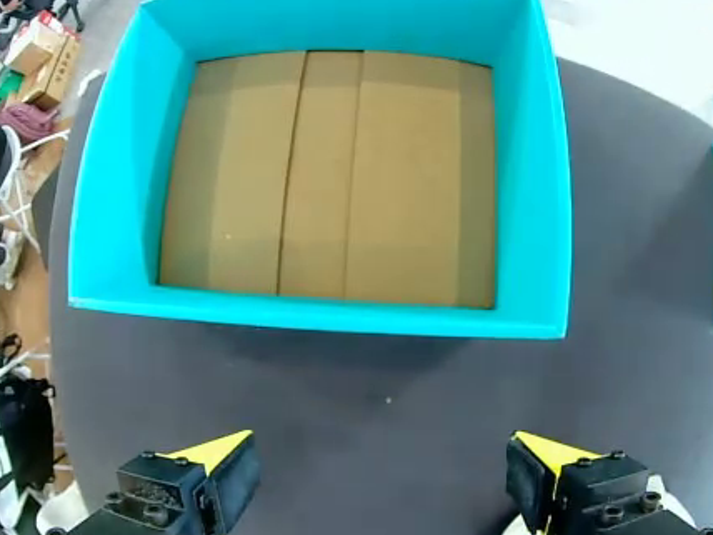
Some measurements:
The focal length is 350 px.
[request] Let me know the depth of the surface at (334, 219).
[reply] 34.2 centimeters
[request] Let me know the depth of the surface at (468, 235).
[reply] 33.4 centimeters
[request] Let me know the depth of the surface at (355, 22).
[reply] 30.1 centimeters
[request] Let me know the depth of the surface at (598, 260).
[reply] 32.8 centimeters
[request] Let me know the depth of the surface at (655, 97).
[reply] 33.1 centimeters
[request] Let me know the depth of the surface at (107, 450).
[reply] 35.4 centimeters
